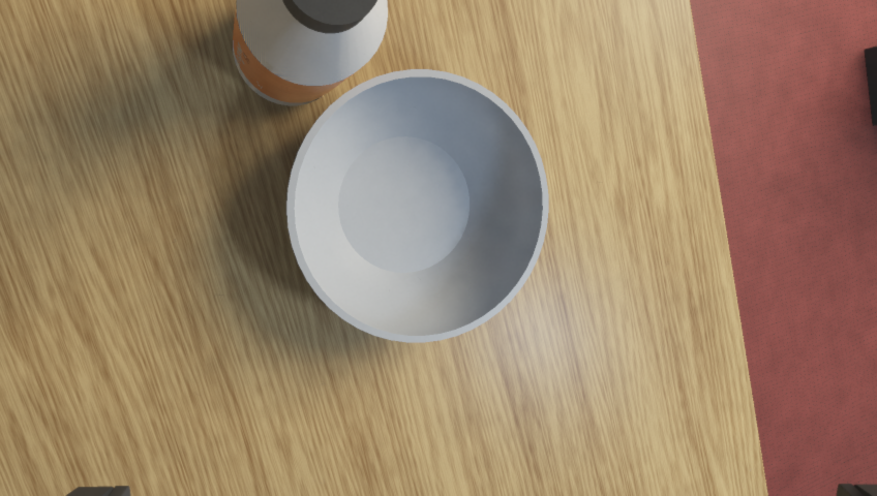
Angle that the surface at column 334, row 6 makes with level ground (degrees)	0°
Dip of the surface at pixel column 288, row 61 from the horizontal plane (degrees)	63°
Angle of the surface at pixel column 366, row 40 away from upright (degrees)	27°
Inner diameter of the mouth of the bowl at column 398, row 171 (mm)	122 millimetres
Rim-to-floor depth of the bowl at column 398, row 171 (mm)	36 millimetres
